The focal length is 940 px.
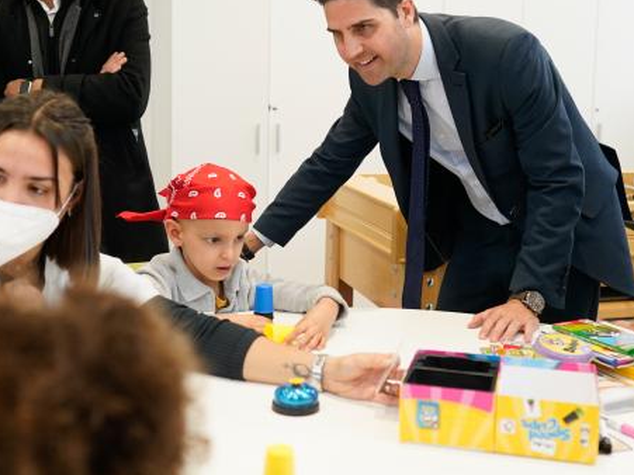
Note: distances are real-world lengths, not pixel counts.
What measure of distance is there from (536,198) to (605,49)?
333 centimetres

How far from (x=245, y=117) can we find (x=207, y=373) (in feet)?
9.47

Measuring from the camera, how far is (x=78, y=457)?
26.5 inches

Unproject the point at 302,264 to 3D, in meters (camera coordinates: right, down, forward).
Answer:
(-0.07, 0.13, 4.65)

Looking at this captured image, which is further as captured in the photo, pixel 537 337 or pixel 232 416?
pixel 537 337

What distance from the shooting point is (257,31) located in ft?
14.3

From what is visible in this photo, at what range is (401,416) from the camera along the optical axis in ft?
4.61

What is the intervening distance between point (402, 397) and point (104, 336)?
2.49 ft

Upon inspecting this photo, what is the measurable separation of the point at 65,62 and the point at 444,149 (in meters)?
1.17

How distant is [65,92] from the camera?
2577 millimetres

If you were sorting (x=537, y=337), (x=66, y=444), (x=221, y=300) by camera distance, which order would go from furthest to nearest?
(x=221, y=300) → (x=537, y=337) → (x=66, y=444)

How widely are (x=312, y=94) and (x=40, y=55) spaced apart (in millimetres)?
1994

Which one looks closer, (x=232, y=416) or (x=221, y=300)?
(x=232, y=416)

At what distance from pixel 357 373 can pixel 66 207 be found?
58 cm

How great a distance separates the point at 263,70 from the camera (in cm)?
442

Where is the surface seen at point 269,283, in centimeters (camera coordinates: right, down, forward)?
(-11, 10, 212)

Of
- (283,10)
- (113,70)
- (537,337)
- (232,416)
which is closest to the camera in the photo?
(232,416)

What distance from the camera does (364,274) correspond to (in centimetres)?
344

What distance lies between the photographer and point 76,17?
2727 mm

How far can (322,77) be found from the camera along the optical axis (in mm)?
4540

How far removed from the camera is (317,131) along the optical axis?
15.0 ft

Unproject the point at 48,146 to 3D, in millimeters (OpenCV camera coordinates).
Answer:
(-461, -155, 1569)

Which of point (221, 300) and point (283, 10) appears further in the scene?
point (283, 10)
